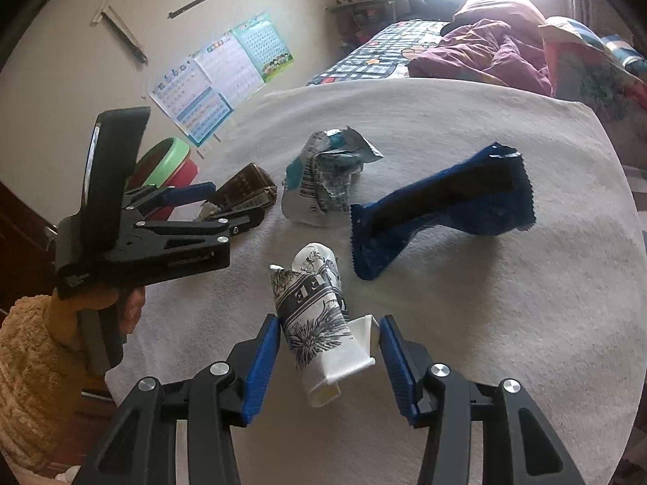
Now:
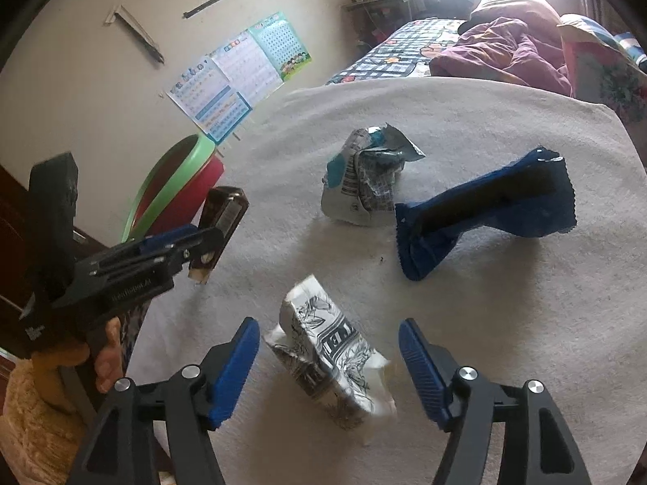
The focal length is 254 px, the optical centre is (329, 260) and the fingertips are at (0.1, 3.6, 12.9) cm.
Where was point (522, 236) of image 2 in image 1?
[479, 234]
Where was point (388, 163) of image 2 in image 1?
[346, 165]
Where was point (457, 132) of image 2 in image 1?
[421, 133]
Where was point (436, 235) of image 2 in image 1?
[387, 235]
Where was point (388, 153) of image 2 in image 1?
[346, 155]
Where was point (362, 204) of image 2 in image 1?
[319, 205]
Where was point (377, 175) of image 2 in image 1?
[334, 177]
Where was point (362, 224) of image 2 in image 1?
[319, 225]
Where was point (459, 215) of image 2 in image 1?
[411, 214]
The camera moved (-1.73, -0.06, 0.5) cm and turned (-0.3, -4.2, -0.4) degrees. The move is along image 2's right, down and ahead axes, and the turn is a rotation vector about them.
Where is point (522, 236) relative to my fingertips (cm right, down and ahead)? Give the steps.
In image 1: (479, 234)
Lens distortion: too large to triangulate
Depth ≈ 12.2 cm
Right of the camera ≈ 11.9 cm
Down from the camera ≈ -1.5 cm
Offset = (right, down, depth) - fingertips = (11.9, -1.5, 12.2) - (0.1, 3.6, 12.9) = (11.8, -5.1, -0.7) cm
Would closing now pinch that exact spot? no
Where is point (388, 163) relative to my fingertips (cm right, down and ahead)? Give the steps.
In image 1: (346, 165)
Lens distortion: too large to triangulate
Depth ≈ 17.4 cm
Right of the camera ≈ 4.4 cm
Down from the camera ≈ -7.1 cm
Offset = (right, down, depth) - fingertips = (4.4, -7.1, 17.4) - (0.1, 3.6, 12.9) = (4.3, -10.7, 4.5) cm
Would closing now pinch that exact spot? no
